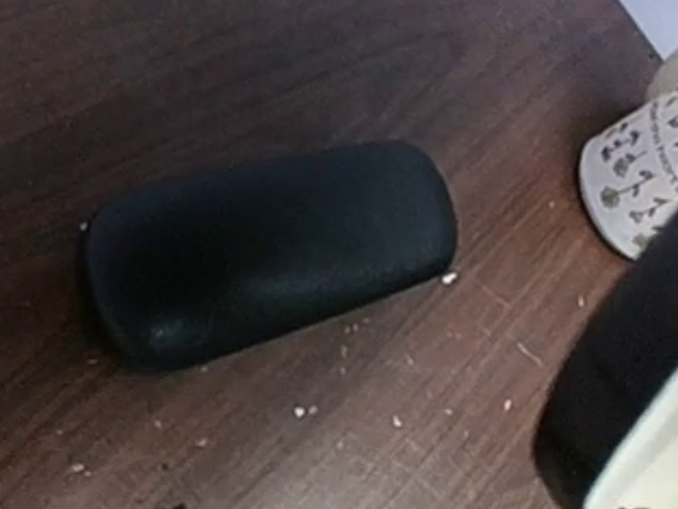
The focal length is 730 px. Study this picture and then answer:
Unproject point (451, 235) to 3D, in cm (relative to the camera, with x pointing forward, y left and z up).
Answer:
(30.2, -4.7, 0.8)

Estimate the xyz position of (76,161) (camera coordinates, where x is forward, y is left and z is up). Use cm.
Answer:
(25.2, 9.5, 3.2)

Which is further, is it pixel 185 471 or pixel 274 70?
pixel 274 70

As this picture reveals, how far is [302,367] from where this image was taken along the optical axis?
0.27 m

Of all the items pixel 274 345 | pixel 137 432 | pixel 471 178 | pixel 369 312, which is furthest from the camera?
pixel 471 178

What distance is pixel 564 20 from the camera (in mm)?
487

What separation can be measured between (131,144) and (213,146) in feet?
0.12

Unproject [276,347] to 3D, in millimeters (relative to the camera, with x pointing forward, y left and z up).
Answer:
(271, 23, -35)

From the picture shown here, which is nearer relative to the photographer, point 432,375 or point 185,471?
point 185,471

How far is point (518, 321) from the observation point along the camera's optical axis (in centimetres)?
34.7

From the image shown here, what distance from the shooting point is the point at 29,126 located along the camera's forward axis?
246 millimetres

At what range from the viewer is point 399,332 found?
0.30 meters

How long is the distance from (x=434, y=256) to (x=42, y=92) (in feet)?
0.55

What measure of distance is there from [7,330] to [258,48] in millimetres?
170

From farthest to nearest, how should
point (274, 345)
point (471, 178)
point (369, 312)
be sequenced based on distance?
point (471, 178), point (369, 312), point (274, 345)

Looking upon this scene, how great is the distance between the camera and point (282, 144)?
0.31 meters

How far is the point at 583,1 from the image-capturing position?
20.40 inches

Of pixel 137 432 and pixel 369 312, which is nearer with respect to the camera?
pixel 137 432

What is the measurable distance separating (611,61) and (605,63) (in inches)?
0.45

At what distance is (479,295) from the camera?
0.34 meters

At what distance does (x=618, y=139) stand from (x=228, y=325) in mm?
267

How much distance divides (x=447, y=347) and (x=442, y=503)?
69 mm

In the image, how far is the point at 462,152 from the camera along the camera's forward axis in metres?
0.37
